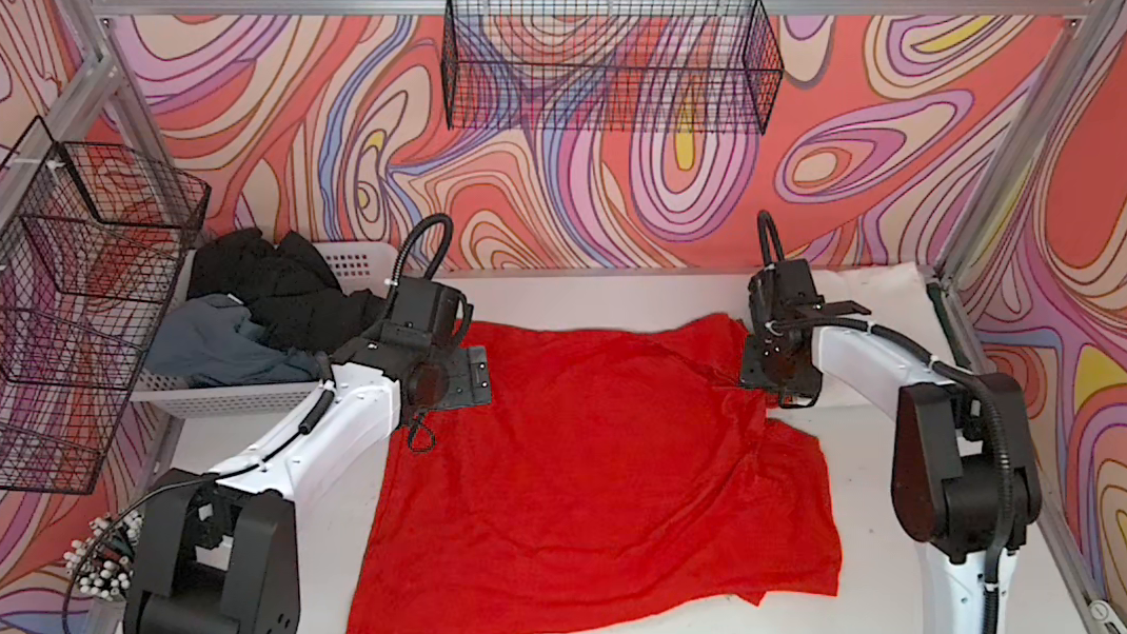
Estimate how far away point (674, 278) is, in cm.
127.7
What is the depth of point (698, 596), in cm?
88.9
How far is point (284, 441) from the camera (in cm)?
54.8
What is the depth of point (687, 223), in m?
1.228
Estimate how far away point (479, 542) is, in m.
0.939
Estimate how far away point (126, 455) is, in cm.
103.4
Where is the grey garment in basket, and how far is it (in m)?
(211, 342), 1.010 m
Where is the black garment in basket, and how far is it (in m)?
(291, 290), 1.079 m
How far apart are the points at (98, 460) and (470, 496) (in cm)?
43.7
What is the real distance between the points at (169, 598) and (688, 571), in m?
0.596
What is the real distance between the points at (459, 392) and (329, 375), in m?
0.235
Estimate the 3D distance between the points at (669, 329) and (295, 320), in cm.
53.7
